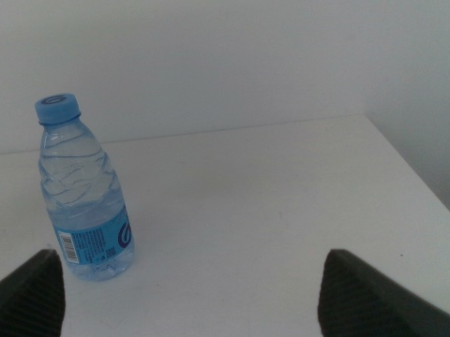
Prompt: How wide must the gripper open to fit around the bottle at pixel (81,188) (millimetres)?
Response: Approx. 61 millimetres.

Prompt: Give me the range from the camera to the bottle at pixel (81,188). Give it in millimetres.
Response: Approx. 340 millimetres.

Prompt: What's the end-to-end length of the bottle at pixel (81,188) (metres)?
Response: Approx. 0.167 metres.

